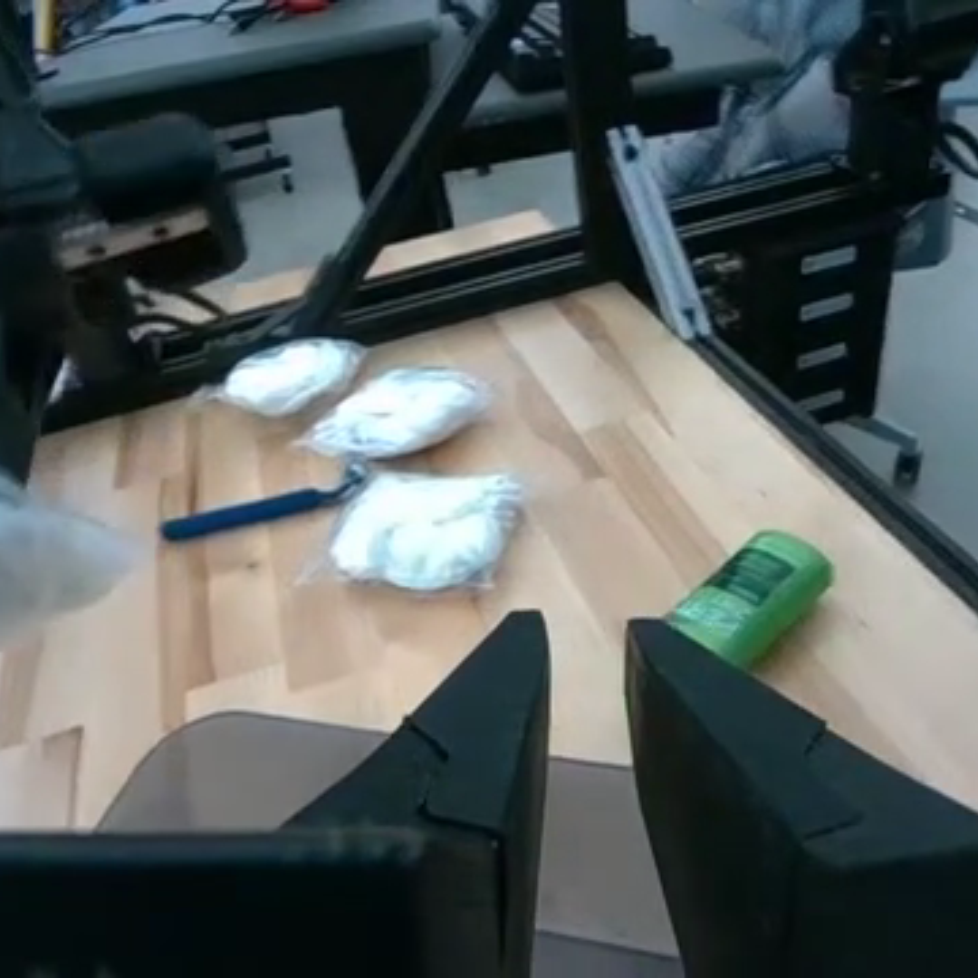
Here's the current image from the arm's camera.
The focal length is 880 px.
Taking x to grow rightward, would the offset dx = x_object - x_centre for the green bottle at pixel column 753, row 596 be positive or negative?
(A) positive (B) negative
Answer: (A) positive
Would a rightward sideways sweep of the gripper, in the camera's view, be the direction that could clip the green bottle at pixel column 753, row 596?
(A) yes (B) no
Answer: (A) yes
